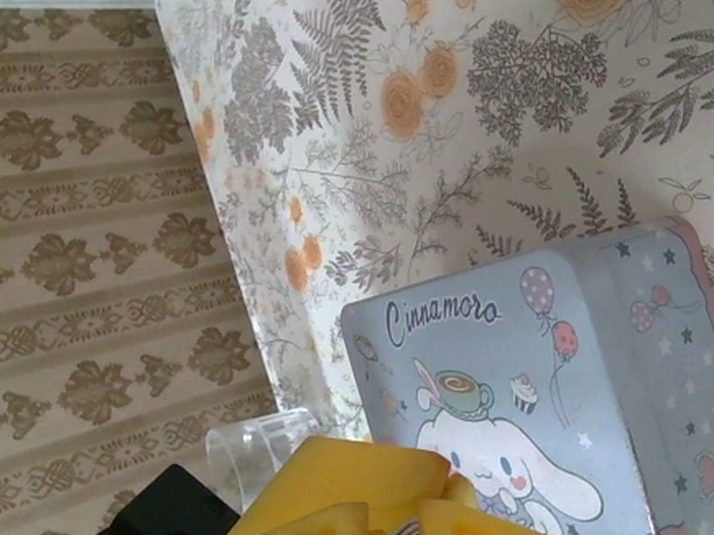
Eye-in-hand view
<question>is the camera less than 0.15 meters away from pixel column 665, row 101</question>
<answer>no</answer>
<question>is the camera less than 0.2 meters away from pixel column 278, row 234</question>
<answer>no</answer>
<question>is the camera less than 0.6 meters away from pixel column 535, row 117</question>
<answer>yes</answer>
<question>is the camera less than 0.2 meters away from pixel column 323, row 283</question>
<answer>no</answer>
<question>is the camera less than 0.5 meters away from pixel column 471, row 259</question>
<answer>yes</answer>
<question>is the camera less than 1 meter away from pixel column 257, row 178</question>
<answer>yes</answer>
